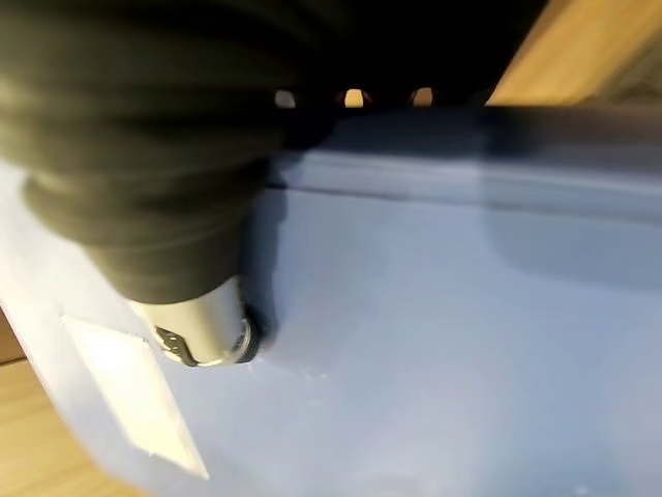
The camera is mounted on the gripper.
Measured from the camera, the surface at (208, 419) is 5.4 in away.
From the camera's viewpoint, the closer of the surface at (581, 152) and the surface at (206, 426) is the surface at (581, 152).
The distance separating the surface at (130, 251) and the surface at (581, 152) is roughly 3.6 in.
